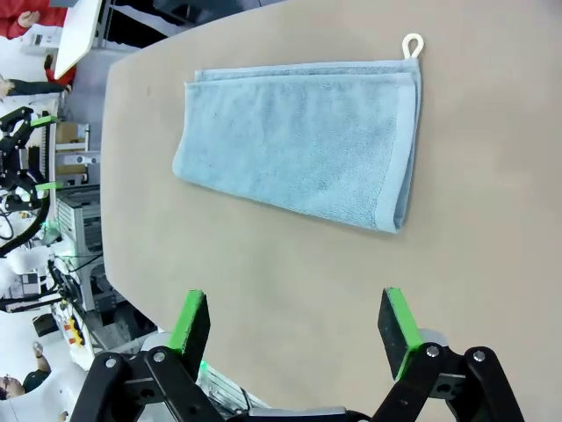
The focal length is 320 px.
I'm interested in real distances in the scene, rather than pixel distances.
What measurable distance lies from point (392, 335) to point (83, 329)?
1913 millimetres

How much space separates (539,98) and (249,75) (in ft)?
1.144

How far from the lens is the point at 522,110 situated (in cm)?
21.5

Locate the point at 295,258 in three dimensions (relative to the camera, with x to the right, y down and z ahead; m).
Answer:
(0.016, 0.050, 0.391)

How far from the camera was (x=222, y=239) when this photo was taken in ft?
1.540

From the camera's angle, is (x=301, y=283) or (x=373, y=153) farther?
(x=301, y=283)

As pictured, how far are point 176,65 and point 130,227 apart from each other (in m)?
0.365

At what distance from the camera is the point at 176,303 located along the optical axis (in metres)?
0.579

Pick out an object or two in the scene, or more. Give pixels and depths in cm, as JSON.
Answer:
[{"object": "towel", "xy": [303, 141], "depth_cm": 36.0}]

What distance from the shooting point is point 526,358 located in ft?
0.747

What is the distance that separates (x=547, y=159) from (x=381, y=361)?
27.8cm

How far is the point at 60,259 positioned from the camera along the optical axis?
1.419m

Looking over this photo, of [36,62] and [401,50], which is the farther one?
[36,62]

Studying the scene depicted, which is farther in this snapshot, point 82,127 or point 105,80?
point 82,127

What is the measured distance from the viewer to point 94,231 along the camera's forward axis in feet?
5.069

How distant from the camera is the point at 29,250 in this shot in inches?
55.44

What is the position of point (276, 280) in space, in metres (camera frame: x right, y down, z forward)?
(-0.008, 0.081, 0.414)

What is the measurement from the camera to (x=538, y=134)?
8.22 inches
